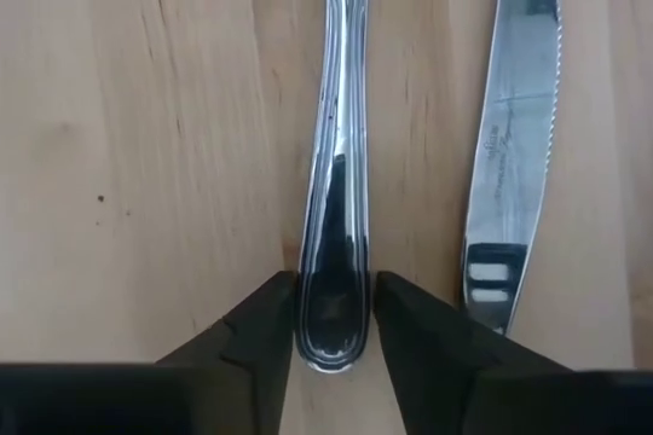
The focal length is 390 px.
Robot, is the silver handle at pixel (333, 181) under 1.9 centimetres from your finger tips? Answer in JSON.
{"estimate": false}

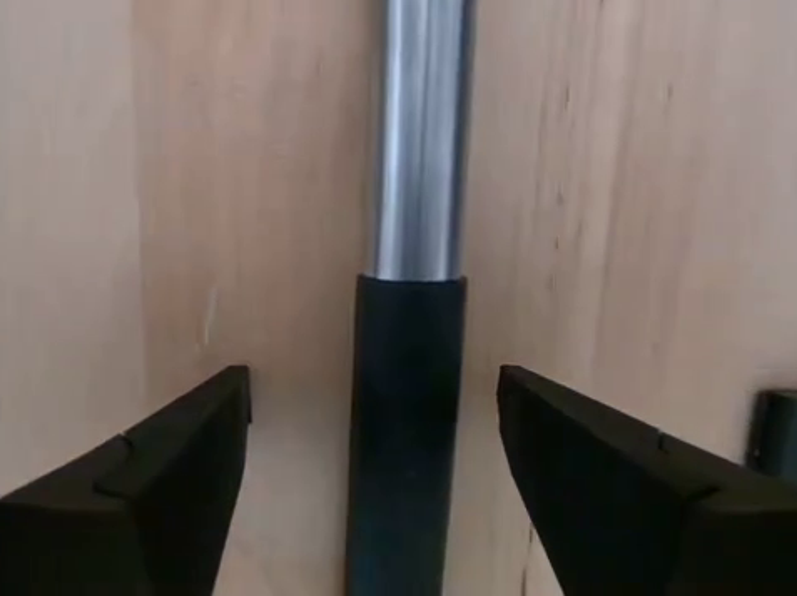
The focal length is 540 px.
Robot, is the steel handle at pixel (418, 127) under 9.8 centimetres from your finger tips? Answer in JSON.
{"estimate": true}

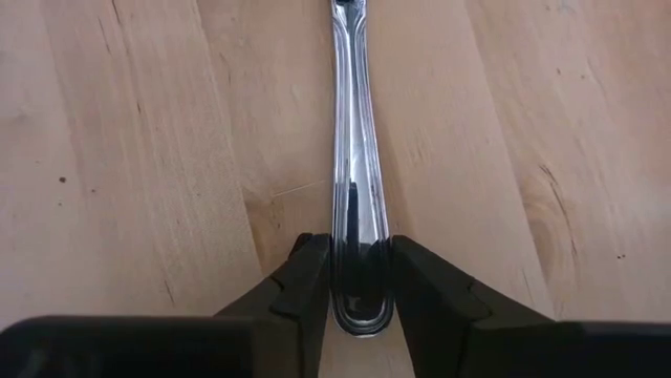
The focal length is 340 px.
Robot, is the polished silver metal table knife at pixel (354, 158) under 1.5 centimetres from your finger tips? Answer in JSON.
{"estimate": false}

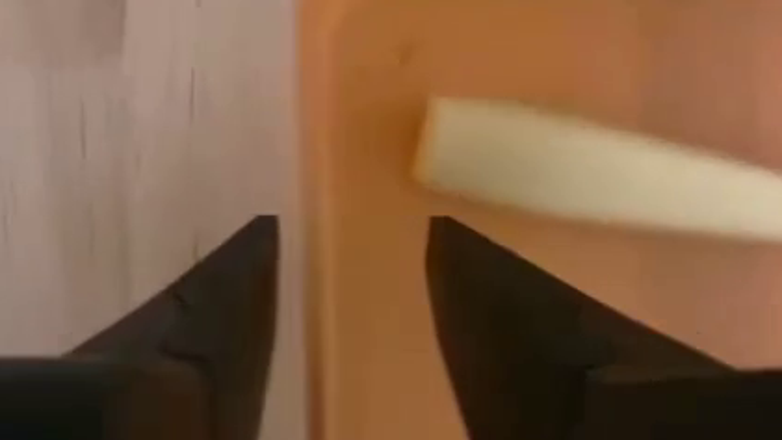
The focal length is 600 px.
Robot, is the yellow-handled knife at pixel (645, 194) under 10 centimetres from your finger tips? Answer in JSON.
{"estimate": true}

